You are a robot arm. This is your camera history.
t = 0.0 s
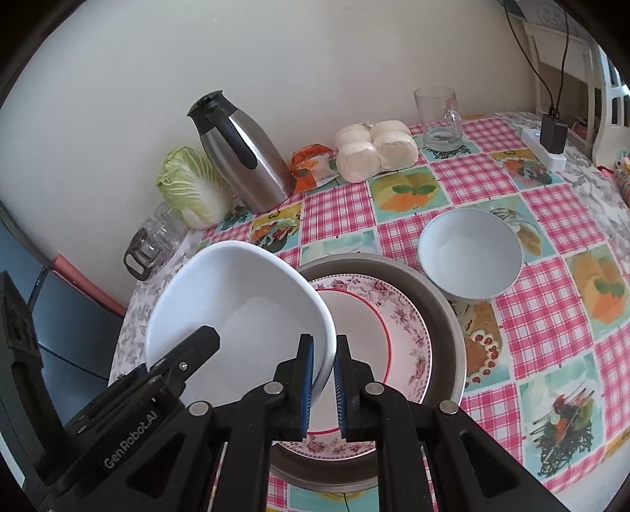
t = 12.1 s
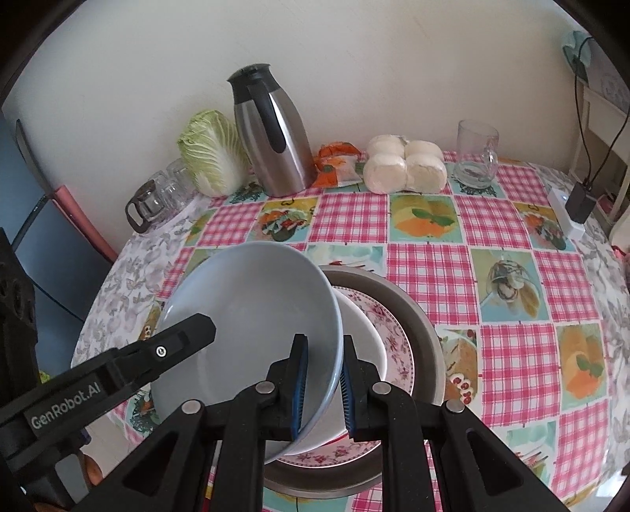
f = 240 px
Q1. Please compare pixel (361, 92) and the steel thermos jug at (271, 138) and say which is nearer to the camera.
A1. steel thermos jug at (271, 138)

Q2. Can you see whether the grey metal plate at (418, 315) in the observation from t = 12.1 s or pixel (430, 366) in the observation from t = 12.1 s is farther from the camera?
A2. grey metal plate at (418, 315) in the observation from t = 12.1 s

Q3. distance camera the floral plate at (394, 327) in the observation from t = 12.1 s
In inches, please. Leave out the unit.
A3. 8.5

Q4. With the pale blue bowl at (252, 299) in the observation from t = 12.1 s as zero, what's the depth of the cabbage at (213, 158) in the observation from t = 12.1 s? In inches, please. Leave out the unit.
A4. 11.0

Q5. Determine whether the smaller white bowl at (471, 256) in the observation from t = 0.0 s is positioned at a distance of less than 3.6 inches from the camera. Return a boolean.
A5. False

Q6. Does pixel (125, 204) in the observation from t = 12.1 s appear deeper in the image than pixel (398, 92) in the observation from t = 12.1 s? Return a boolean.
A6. True

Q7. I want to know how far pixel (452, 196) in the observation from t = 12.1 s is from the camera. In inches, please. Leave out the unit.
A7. 14.5

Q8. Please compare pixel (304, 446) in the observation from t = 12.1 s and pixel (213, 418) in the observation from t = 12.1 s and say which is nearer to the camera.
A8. pixel (213, 418) in the observation from t = 12.1 s

